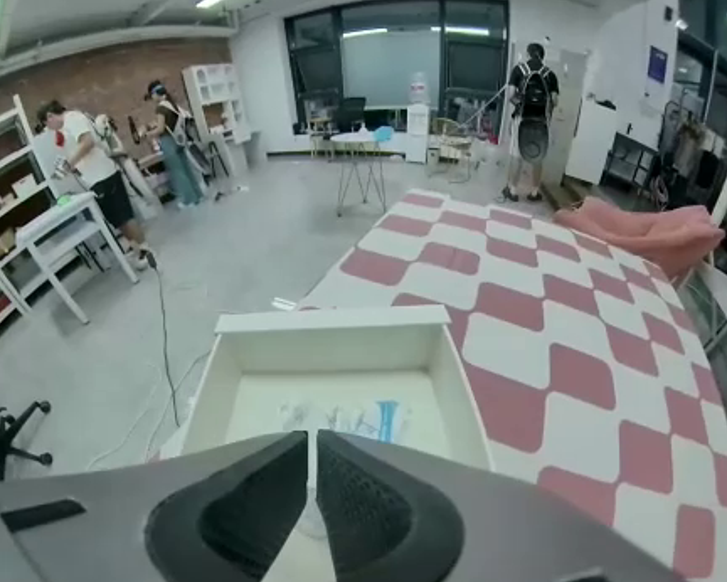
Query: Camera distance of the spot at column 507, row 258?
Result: 38.3 centimeters
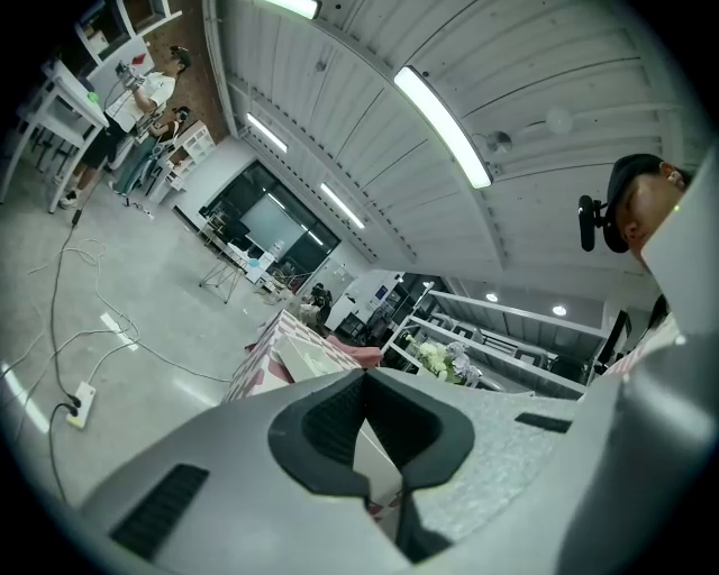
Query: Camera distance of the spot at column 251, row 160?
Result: 331.2 centimeters
